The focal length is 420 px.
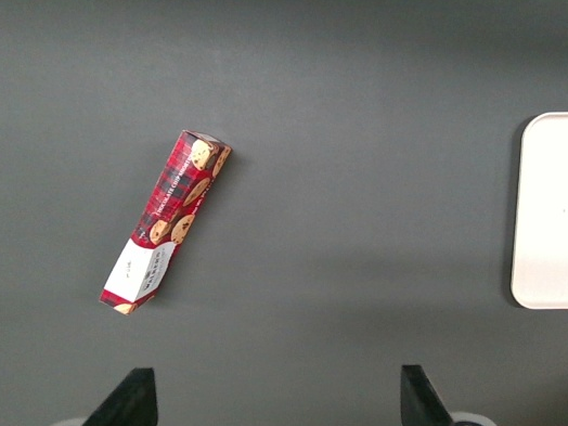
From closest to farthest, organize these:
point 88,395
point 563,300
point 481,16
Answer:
point 481,16 < point 563,300 < point 88,395

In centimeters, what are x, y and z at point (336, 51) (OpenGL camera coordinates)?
(6.5, 19.8, -52.3)

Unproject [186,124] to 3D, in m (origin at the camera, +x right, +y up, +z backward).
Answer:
(-0.121, 0.111, -0.539)

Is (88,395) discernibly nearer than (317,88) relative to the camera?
No

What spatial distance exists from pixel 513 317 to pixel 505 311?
0.046 ft

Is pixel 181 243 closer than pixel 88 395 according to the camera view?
Yes

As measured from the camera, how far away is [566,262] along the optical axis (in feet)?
1.792

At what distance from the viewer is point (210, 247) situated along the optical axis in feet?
1.841

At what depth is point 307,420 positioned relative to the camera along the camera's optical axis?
596 mm

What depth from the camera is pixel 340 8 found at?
515 mm

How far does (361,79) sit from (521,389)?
49.0 centimetres

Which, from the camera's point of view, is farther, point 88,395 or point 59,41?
point 88,395

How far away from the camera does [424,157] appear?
536 mm

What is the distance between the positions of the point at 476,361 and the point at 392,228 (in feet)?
0.760

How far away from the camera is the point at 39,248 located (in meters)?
0.566

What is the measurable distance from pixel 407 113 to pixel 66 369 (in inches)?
22.73

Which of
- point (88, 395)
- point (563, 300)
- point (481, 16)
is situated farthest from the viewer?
point (88, 395)

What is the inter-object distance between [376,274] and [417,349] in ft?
0.414

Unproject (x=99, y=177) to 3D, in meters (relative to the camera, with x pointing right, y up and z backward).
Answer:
(-0.235, 0.045, -0.551)

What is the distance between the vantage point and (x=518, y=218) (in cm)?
54.0

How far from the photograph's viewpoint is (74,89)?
0.539 metres

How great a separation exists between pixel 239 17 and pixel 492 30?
0.311 metres

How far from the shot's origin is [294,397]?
0.588m
